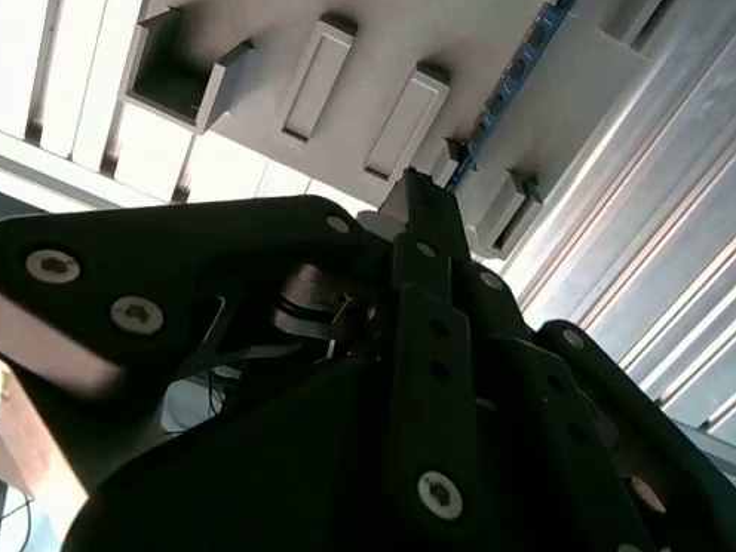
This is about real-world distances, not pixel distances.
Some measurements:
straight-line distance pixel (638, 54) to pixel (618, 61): 0.01 m
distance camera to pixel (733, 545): 0.09 m
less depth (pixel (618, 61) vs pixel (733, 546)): pixel (733, 546)
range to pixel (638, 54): 0.26 m
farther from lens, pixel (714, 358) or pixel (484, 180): pixel (714, 358)
